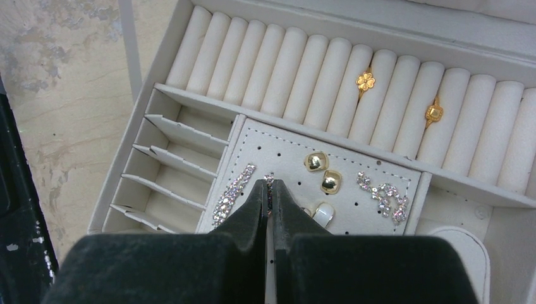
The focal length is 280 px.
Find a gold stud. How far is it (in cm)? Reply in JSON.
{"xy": [332, 180], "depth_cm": 14.9}
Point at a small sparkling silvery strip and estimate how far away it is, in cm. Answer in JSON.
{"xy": [225, 201], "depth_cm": 15.6}
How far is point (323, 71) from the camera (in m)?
0.167
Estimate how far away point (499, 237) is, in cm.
14.9
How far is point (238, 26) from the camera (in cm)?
18.0
